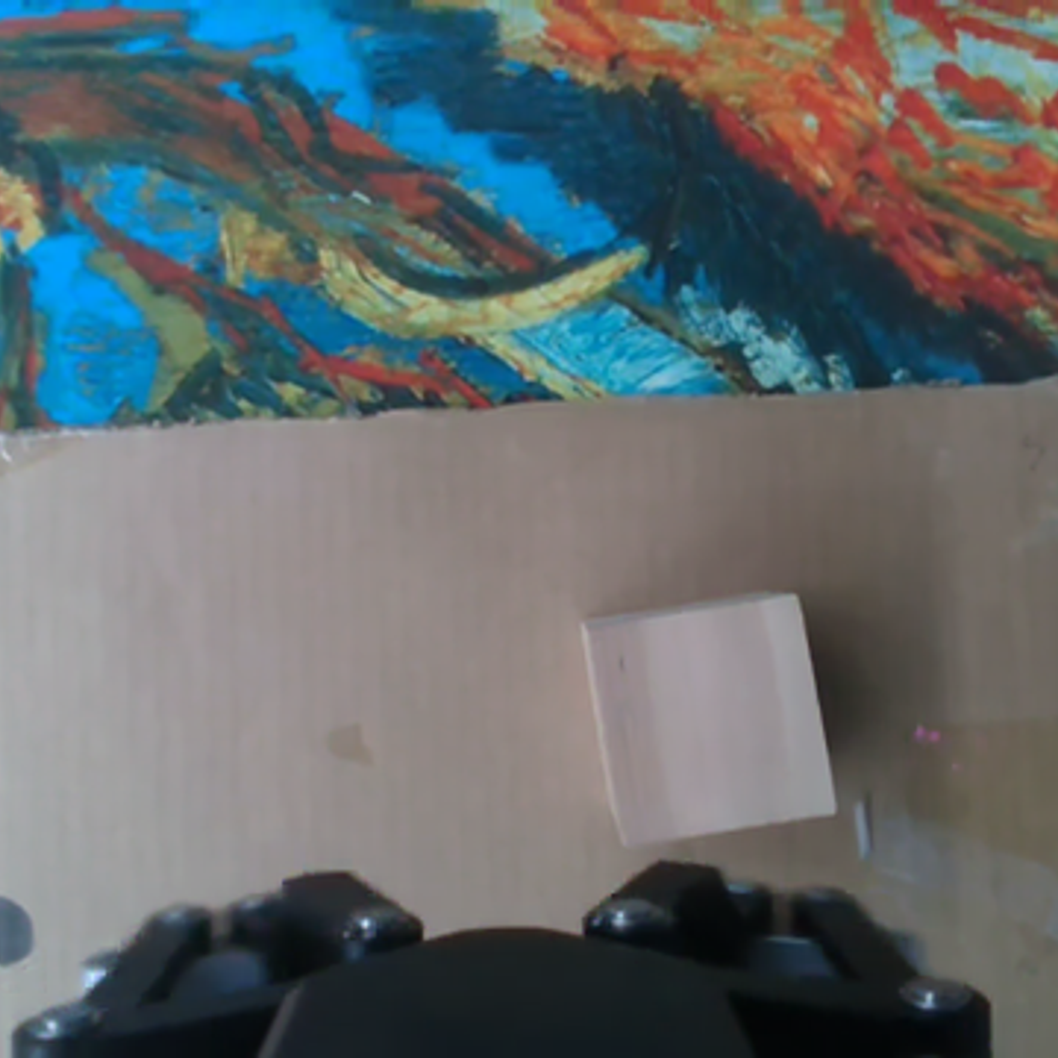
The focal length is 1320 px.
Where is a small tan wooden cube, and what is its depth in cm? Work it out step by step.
Pixel: (715, 759)
Endpoints: (691, 607), (728, 830)
Apparent span = sqrt((728 - 691)^2 + (830 - 607)^2) = 226 px
Real span ≈ 6.1 cm
Depth = focal length * real span / apparent span = 1320 * 6.1 / 226 = 35.6 cm
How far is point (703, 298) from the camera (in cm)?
42.7
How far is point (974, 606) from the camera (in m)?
0.42
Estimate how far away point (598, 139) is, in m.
0.43
